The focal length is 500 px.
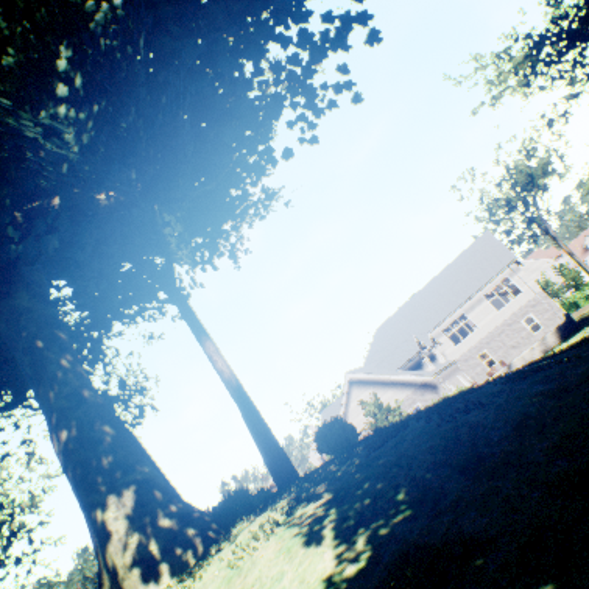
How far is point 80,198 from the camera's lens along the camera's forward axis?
49.3 feet

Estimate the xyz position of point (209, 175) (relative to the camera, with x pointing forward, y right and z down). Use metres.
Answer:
(17.40, -3.00, -4.23)

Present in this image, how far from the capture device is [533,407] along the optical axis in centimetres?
967

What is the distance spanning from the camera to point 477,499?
24.3 ft

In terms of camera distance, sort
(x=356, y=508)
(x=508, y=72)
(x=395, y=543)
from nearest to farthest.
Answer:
1. (x=395, y=543)
2. (x=356, y=508)
3. (x=508, y=72)

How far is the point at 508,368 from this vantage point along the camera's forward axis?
35.6m

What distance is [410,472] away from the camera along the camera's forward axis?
9.57 meters

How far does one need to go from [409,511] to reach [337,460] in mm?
6641

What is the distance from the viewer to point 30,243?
1350 cm

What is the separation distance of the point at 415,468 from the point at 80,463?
9.44 metres

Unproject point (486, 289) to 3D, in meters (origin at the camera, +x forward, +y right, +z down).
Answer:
(45.74, 17.54, -0.59)

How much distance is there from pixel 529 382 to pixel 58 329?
526 inches

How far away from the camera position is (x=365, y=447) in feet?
44.4

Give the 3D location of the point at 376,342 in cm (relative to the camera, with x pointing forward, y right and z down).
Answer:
(5398, 878, 500)

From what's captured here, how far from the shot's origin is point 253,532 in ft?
38.5

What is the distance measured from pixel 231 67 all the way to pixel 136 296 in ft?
68.6

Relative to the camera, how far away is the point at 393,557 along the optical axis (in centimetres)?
732

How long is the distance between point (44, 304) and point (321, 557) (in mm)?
11965

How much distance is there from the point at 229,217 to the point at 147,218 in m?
5.97

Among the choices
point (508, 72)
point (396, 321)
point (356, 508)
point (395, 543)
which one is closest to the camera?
point (395, 543)

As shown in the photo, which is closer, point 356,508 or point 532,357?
point 356,508

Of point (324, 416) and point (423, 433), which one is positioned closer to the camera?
point (423, 433)

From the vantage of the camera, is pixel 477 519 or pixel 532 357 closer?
pixel 477 519
